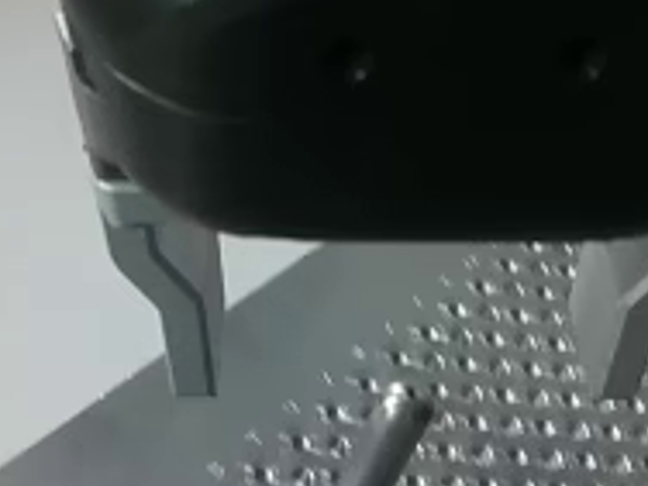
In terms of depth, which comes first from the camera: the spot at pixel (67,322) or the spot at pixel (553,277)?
spot at pixel (67,322)
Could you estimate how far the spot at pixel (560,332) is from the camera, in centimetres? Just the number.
44.3
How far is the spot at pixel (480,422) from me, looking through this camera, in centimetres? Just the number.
40.4
